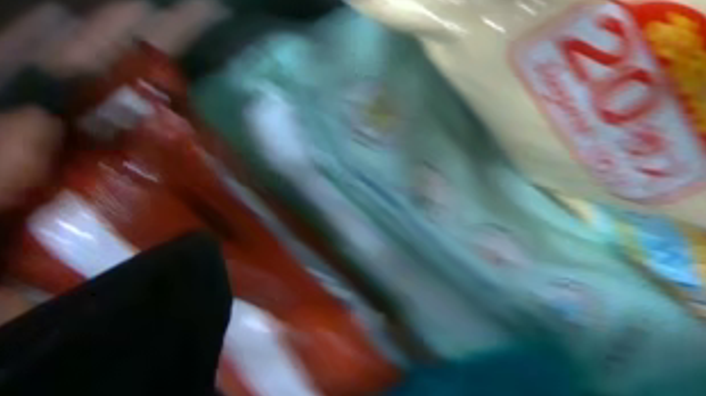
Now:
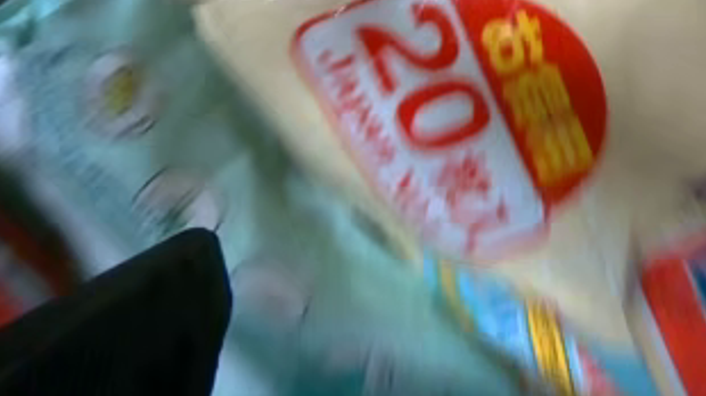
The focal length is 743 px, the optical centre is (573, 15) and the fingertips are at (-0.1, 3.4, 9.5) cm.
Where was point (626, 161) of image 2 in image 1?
out of view
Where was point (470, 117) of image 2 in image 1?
[646, 96]
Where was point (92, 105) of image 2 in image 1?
[354, 124]
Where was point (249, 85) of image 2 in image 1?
[475, 92]
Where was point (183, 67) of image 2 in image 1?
[410, 87]
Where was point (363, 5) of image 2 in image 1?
[556, 23]
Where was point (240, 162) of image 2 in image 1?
[453, 156]
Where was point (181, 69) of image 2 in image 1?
[409, 89]
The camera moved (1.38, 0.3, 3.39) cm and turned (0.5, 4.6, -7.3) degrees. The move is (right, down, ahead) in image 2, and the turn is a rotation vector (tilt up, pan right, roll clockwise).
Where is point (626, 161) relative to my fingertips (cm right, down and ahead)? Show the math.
Match in image 1: out of view, so can't triangulate
Estimated depth ~ 10.5 cm
Right of the camera = (x - centre x) * depth / focal length = (626 - 573) * 10.5 / 743 = 0.7 cm
Down from the camera = (y - centre y) * depth / focal length = (161 - 15) * 10.5 / 743 = 2.1 cm
From the fingertips = (right, down, depth) - fingertips = (0.7, 2.1, 10.5) - (-0.1, 3.4, 9.5) = (0.8, -1.3, 1.0) cm
If I closed now, would that point be between the fingertips? maybe
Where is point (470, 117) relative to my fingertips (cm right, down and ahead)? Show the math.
Match in image 1: (646, 96)
Lens distortion: small
Without the rotation = (646, 96) rotated by (-0.5, -4.6, 7.3) degrees = (575, 107)
Shift in x = 575 - 470 = 105 px
Pixels from centre = 575 - 573 = 2 px
Depth = (focal length * move right - pixels from centre * move ahead) / shift = (743 * 1.38 - 2 * 3.39) / 105 = (1025.34 - 6.78) / 105 = 1018.56 / 105 = 9.7 cm
Right of the camera = (x - centre x) * depth / focal length = (470 - 573) * 9.7 / 743 = -1.3 cm
Down from the camera = (y - centre y) * depth / focal length = (117 - 15) * 9.7 / 743 = 1.3 cm
From the fingertips = (right, down, depth) - fingertips = (-1.3, 1.3, 9.7) - (-0.1, 3.4, 9.5) = (-1.2, -2.1, 0.2) cm
If I closed now, would that point be between the fingertips? maybe
